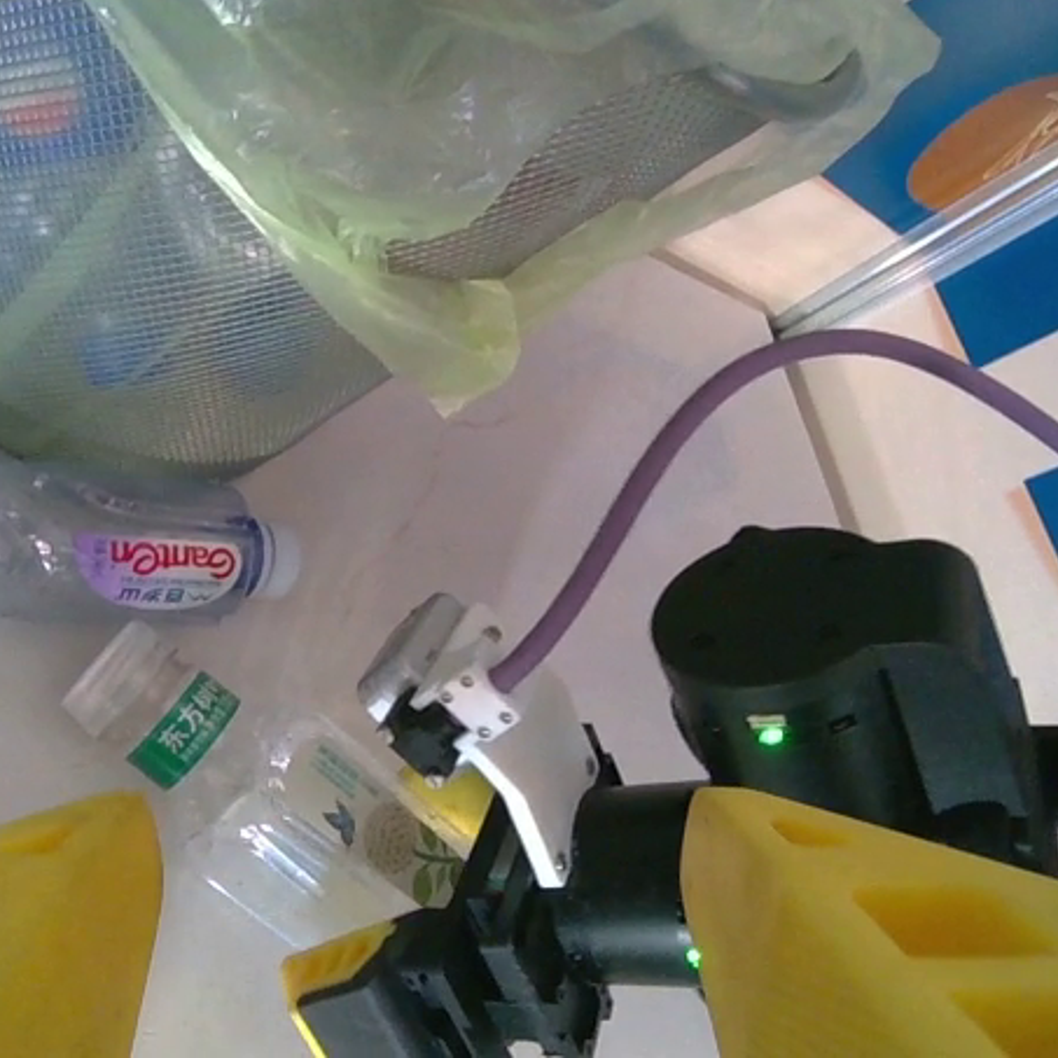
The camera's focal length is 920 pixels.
1. Estimate the physical length of the purple label seen at (x=164, y=568) from the picture. Tell me briefly.
Approximately 5.7 cm.
2. Does the purple label seen at (x=164, y=568) have a width larger than 1.1 cm?
Yes.
3. I'd like to know the distance between the purple label seen at (x=164, y=568) and the butterfly label seen at (x=283, y=820). Tell me briefly.
Roughly 9.6 cm in a straight line.
